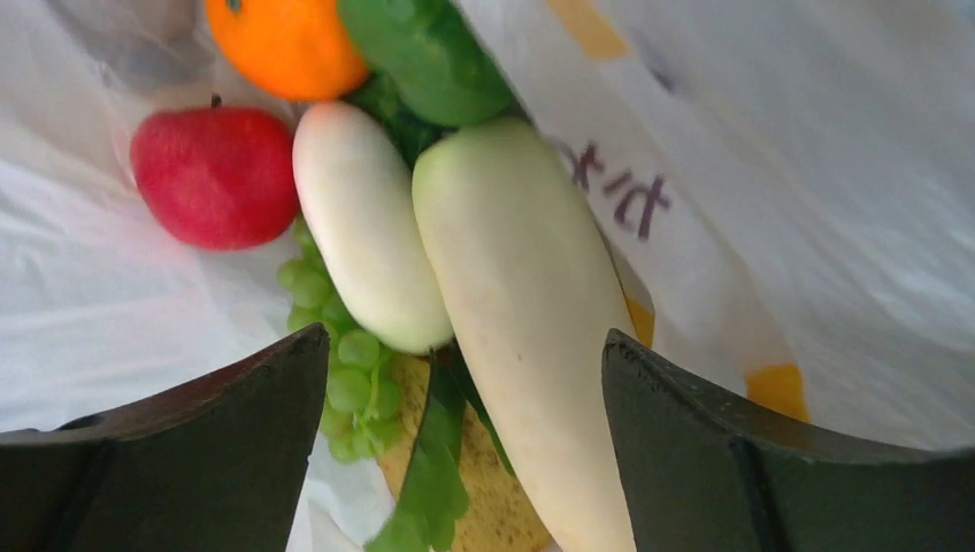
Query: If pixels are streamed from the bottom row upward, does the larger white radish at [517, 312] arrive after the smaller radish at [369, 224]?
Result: no
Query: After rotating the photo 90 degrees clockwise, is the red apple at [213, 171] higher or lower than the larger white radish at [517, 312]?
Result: higher
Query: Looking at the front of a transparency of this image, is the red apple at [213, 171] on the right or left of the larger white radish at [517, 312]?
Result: left
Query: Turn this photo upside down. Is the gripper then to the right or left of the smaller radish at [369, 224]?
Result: left
